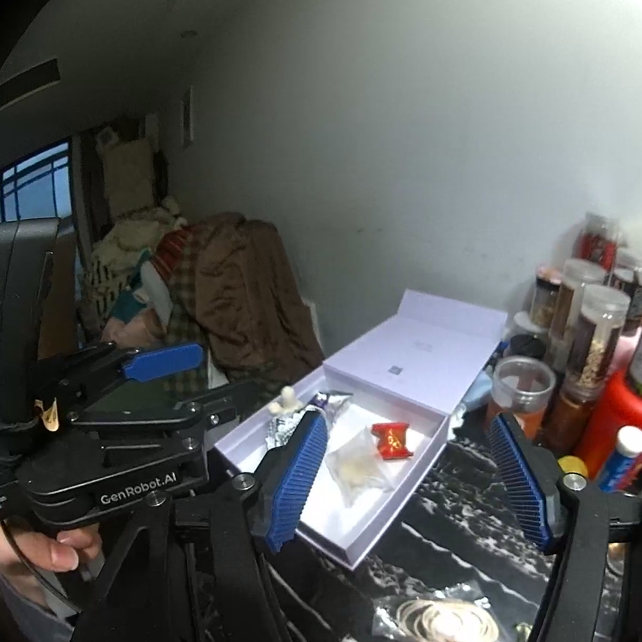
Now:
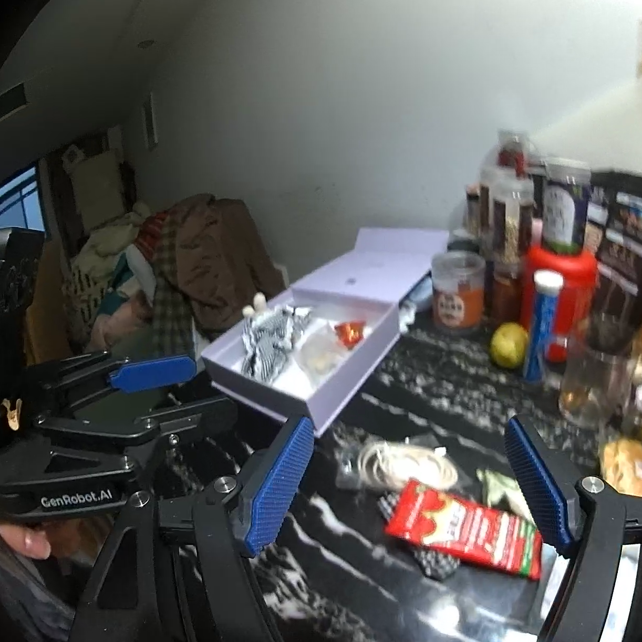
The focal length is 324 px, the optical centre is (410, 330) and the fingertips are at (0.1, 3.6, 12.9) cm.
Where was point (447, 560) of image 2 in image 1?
out of view
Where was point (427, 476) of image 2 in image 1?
[469, 636]
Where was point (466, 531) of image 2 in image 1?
out of view
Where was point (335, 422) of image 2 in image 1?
[371, 554]
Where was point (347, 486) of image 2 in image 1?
[383, 632]
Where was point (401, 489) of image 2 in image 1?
out of view
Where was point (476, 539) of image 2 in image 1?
out of view
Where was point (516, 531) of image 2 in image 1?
out of view
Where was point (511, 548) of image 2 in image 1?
out of view
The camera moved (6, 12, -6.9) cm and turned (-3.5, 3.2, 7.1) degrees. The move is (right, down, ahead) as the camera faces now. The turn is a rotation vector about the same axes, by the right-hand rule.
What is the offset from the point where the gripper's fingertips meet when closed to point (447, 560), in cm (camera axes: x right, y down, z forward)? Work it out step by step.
Same point in image 1: out of view, so can't triangulate
Depth by eye ≈ 20.0 cm
Right of the camera ≈ 2.9 cm
Down from the camera ≈ 17.6 cm
From the fingertips = (right, down, depth) - fingertips = (2.9, 17.6, 20.0) - (0.1, 3.6, 12.9) = (2.8, 14.0, 7.1) cm
Would the fingertips close on that exact spot? no
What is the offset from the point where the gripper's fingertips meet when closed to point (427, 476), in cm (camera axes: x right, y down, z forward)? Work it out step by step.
Same point in image 1: (469, 636)
Lens distortion: too large to triangulate
Depth by eye ≈ 28.7 cm
Right of the camera ≈ 1.7 cm
Down from the camera ≈ 14.0 cm
From the fingertips = (right, down, depth) - fingertips = (1.7, 14.0, 28.7) - (0.1, 3.6, 12.9) = (1.6, 10.4, 15.8) cm
Would the fingertips close on that exact spot? no
